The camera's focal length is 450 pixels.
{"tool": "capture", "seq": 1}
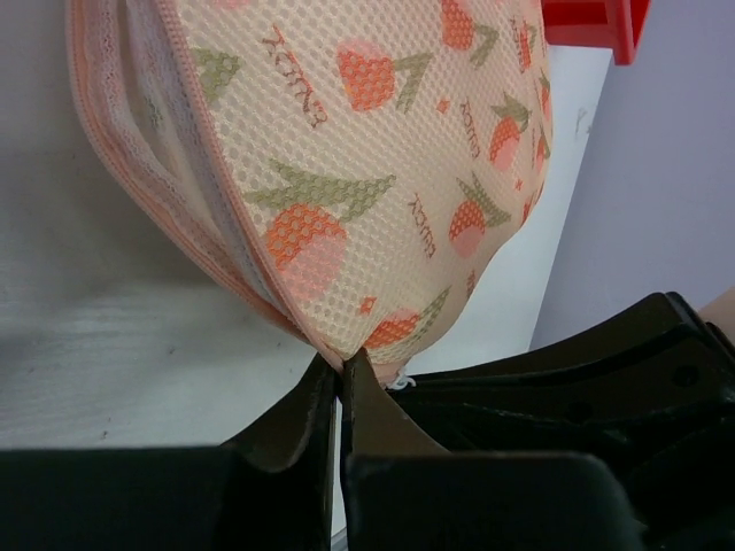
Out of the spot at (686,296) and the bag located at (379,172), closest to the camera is the bag located at (379,172).
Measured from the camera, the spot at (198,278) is 7 in away.
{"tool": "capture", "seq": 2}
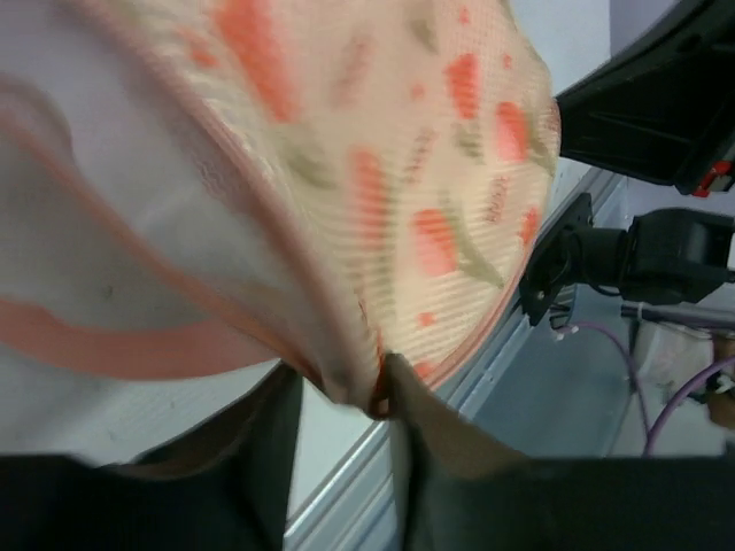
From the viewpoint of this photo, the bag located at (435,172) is 6 in away.
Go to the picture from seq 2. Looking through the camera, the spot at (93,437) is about 7 in away.
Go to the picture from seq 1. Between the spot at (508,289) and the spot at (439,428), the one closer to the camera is the spot at (439,428).
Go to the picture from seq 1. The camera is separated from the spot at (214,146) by 4 in.
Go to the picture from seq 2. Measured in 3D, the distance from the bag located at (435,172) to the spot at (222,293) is 4 in.
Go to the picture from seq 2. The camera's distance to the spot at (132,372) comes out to 7 in.
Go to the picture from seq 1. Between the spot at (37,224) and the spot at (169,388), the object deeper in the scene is the spot at (169,388).
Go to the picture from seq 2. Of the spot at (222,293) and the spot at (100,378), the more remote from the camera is the spot at (100,378).
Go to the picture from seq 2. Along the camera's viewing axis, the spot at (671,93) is 8 in out.
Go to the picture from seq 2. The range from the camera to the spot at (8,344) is 6 in.
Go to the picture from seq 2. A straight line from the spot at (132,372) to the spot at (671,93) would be 10 in long.
